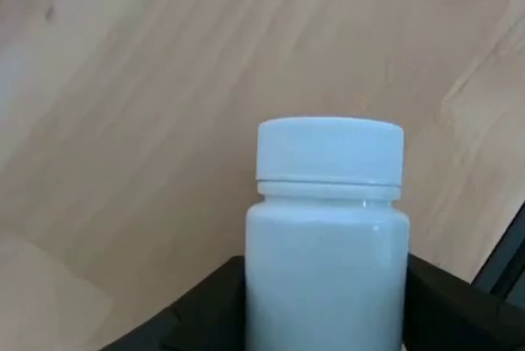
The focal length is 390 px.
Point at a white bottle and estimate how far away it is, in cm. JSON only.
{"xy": [326, 247], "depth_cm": 8.0}
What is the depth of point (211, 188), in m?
0.116
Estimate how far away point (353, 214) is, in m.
0.081
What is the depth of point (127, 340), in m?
0.062
